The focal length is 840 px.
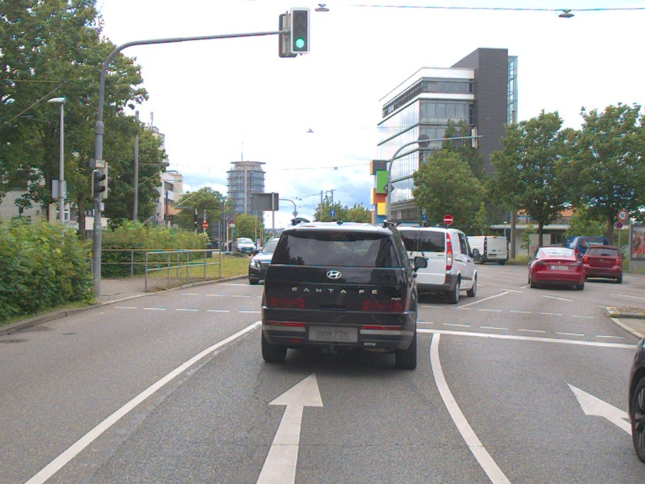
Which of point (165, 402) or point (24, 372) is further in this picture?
point (24, 372)

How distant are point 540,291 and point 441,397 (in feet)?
66.5

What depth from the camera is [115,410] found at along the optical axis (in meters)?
7.55

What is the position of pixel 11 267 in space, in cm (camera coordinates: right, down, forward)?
(-527, 41, 1412)

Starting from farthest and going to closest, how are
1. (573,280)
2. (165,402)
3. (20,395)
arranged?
1. (573,280)
2. (20,395)
3. (165,402)

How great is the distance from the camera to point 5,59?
3636 centimetres

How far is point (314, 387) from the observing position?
8.71m

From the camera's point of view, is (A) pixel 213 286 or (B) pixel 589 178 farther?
(B) pixel 589 178

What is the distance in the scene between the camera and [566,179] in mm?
52448

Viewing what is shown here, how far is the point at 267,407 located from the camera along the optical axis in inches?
300

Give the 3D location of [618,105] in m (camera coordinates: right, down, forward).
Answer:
(18.36, -8.05, 52.46)

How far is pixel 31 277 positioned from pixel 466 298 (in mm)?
12711

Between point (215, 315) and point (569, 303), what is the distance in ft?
37.5

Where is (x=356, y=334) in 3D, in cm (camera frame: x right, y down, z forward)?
(37, 97, 919)

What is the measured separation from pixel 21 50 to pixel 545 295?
23.0 m

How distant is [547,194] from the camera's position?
56.0 metres

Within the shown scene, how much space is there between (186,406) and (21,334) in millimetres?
6783

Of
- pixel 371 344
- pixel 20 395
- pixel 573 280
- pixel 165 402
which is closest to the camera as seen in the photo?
pixel 165 402

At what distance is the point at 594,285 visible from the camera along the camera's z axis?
3143 cm

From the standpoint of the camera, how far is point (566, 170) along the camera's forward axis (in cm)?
5126

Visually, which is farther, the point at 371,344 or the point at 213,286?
the point at 213,286

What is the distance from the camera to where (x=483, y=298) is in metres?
23.7

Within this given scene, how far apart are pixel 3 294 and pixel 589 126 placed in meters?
43.3
